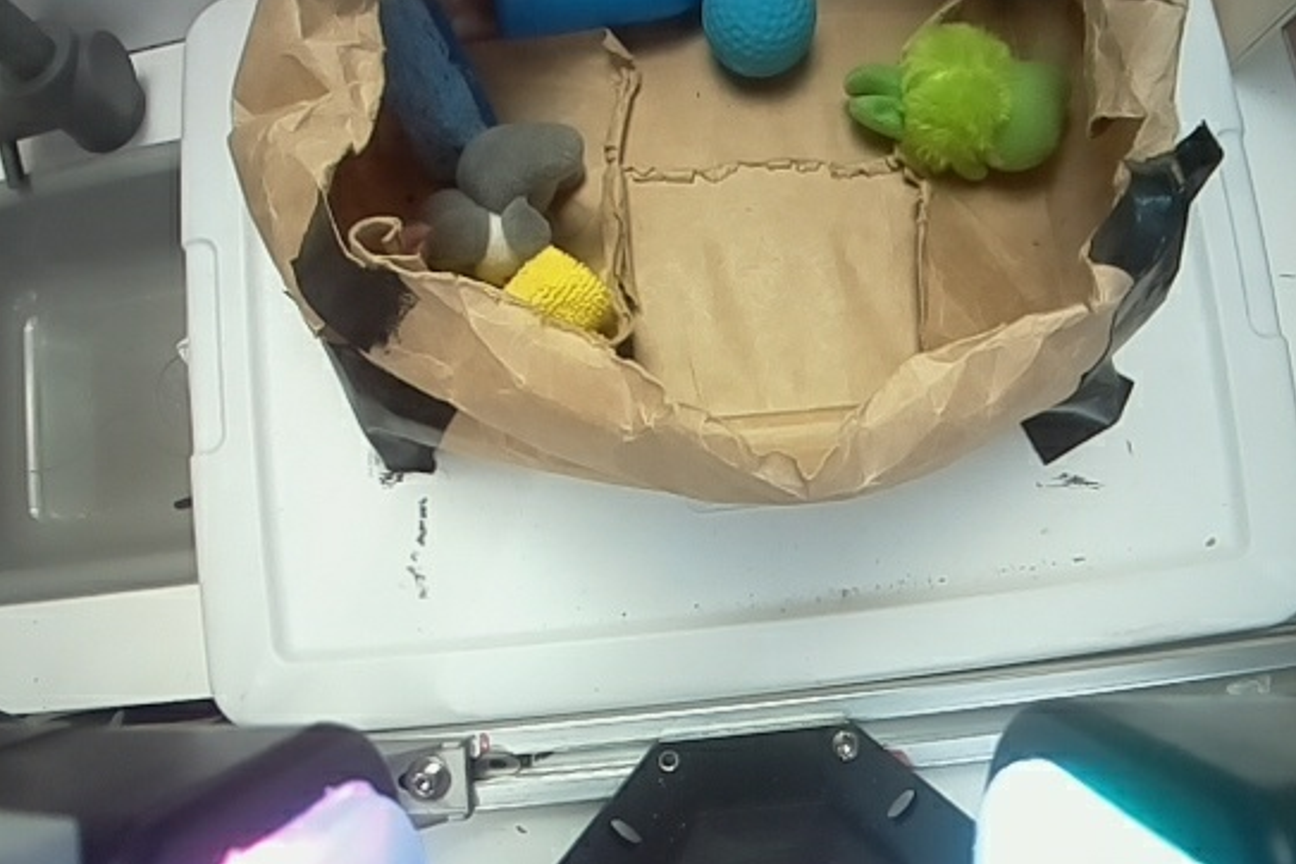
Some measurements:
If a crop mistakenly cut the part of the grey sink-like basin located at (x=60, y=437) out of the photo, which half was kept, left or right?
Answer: right
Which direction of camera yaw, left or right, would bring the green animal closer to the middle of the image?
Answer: right
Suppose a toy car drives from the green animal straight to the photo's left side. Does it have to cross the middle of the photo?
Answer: yes
